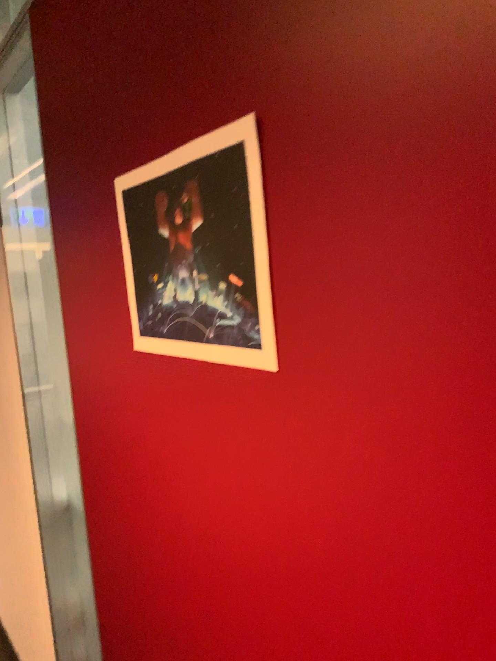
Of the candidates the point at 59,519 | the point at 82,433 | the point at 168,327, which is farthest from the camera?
the point at 59,519

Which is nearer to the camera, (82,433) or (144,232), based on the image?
(144,232)

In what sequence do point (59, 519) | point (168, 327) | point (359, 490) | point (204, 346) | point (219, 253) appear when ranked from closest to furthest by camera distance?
point (359, 490)
point (219, 253)
point (204, 346)
point (168, 327)
point (59, 519)

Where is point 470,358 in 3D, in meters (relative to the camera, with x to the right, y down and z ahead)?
(0.17, 0.03, 0.42)

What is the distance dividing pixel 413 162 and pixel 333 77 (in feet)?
0.40

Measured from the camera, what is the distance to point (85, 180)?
102cm

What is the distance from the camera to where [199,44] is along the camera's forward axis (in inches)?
26.1

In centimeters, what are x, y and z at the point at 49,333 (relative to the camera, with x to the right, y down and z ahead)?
(-58, 3, 160)

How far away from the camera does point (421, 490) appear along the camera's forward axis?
47 centimetres

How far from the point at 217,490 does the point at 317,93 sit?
52 centimetres

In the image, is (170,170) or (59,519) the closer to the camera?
(170,170)

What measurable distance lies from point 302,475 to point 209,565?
30 centimetres

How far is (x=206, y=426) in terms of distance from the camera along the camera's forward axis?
0.76 meters

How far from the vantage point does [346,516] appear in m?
0.55

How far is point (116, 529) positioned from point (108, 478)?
103 millimetres

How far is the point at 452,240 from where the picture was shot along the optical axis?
1.37ft

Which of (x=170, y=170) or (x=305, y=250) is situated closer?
(x=305, y=250)

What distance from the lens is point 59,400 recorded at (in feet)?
5.37

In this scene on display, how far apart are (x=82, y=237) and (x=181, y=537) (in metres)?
0.58

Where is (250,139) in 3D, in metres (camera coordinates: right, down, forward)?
(0.00, -0.20, 0.60)

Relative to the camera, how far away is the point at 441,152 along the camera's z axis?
1.37ft

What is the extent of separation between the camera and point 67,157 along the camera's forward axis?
1.08 meters

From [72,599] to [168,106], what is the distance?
63.0 inches
